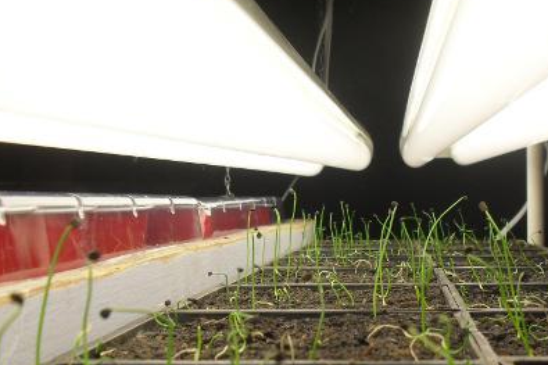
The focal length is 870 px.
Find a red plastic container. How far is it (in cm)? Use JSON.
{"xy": [236, 215], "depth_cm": 84.5}
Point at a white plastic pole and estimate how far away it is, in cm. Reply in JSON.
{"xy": [534, 194], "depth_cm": 105.3}
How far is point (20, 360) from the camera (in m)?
0.428
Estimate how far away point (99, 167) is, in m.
0.814
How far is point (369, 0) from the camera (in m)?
1.165
